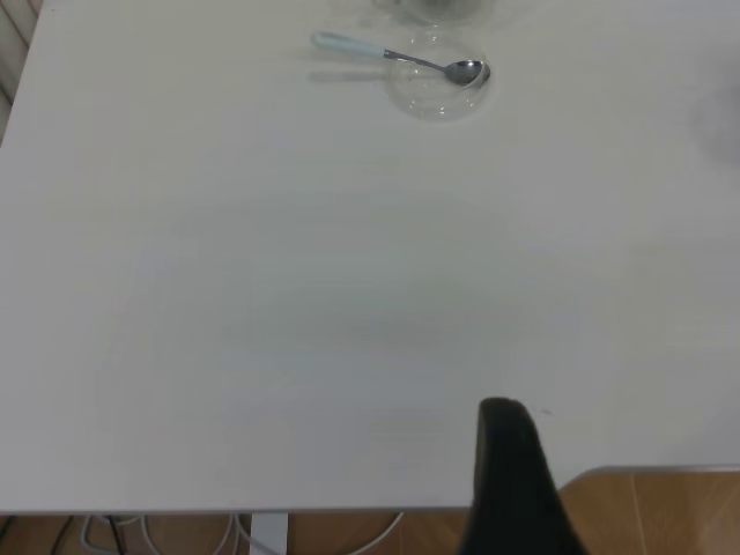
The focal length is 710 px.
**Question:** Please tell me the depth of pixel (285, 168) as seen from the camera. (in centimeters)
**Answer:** 55.7 cm

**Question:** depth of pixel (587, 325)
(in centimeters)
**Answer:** 49.3 cm

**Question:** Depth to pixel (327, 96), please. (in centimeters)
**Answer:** 58.7 cm

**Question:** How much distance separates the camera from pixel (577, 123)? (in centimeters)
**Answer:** 57.1 cm

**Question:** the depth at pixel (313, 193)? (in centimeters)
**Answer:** 54.6 cm

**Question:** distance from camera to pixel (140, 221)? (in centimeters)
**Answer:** 53.8 cm

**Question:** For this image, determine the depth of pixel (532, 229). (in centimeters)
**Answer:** 52.8 cm

